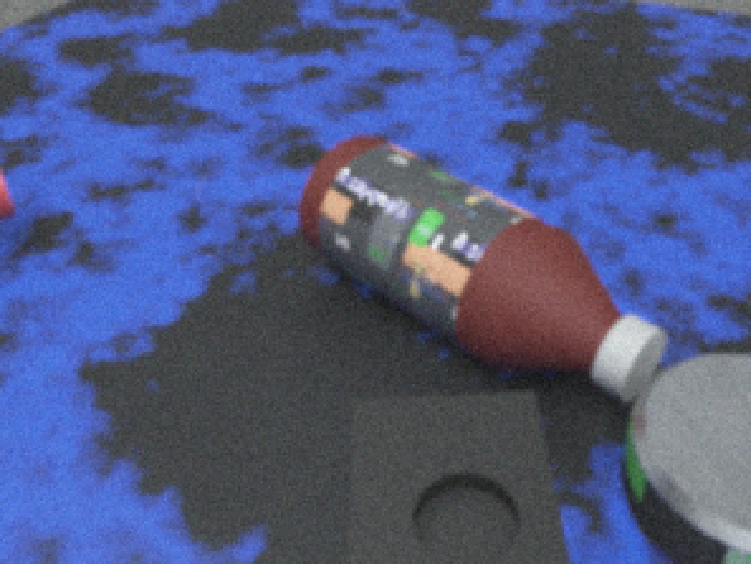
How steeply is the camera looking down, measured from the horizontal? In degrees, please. 40
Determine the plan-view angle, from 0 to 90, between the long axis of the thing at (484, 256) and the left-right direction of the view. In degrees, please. 47
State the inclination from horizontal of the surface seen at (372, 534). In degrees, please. 0
